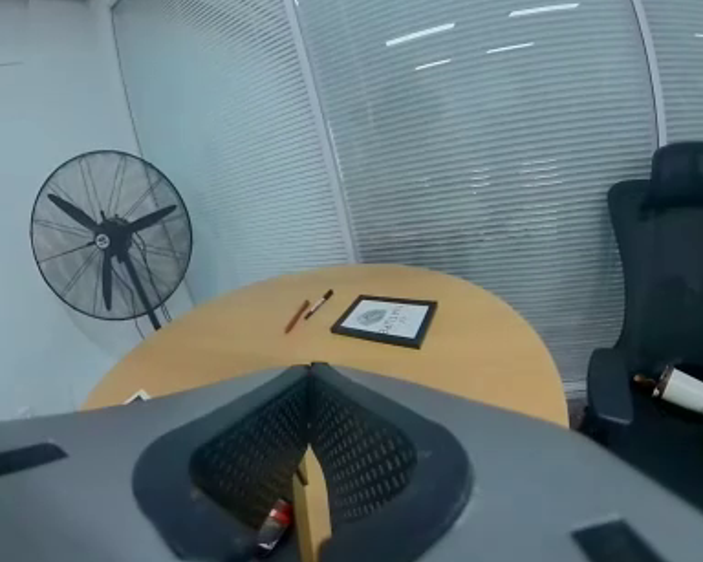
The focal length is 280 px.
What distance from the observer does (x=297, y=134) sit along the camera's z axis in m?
0.887

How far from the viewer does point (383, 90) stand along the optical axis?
74.5 cm

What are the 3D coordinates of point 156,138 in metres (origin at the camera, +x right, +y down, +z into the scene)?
(-0.976, -0.699, 1.063)

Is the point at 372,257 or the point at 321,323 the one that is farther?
the point at 372,257

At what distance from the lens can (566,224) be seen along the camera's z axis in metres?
0.772

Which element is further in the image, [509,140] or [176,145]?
[176,145]

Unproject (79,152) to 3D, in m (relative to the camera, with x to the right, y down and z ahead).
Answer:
(-1.429, -0.629, 0.943)

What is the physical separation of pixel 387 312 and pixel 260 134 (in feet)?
2.635

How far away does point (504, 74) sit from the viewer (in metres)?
0.624

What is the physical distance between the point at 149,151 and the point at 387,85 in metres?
1.248

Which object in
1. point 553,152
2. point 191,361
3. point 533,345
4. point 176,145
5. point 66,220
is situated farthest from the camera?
point 176,145

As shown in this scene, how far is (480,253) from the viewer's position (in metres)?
0.910

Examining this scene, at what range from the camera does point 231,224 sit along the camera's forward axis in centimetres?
116.8

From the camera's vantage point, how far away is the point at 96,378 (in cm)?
112.9

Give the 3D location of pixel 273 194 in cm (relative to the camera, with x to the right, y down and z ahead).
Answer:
(-30.7, -33.9, 103.3)

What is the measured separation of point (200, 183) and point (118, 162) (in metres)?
0.386

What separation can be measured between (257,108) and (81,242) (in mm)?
976

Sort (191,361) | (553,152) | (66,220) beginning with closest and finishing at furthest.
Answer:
(191,361), (553,152), (66,220)

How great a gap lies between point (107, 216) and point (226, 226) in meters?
0.559

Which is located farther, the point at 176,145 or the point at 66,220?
the point at 176,145

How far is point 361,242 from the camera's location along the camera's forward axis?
1.028 metres

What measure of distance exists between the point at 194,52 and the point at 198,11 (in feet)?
0.598

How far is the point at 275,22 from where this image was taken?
694mm
